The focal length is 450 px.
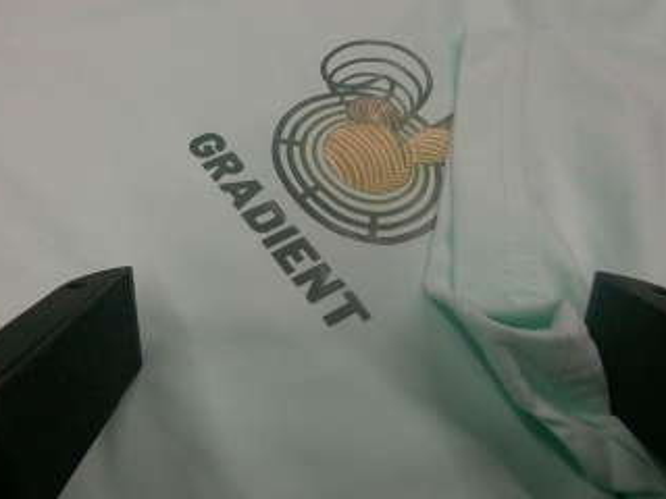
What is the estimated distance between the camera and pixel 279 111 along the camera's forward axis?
12.6cm

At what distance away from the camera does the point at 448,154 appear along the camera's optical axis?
0.116 m

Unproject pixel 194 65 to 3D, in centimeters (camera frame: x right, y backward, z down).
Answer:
(-4.2, -13.4, -5.5)

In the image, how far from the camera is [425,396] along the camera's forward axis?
0.303 feet

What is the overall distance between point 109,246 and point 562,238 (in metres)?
0.099

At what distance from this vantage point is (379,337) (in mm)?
97

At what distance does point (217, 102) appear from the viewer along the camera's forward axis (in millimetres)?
127

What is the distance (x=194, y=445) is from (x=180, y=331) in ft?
0.076

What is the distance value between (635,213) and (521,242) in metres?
0.027

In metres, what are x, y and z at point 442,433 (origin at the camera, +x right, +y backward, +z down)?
(0.021, -0.090, 0.036)

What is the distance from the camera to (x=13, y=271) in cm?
10.0

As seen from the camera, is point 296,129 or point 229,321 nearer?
point 229,321

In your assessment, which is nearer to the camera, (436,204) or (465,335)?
(465,335)

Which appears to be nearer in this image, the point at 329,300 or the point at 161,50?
the point at 329,300

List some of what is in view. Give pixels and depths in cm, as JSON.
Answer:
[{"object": "printed logo", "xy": [367, 165], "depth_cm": 11.9}, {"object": "folded-in sleeve", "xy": [538, 312], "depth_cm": 8.4}]

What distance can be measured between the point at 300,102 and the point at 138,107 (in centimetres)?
4.6

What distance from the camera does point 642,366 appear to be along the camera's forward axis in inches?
2.91

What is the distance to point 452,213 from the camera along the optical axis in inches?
3.98
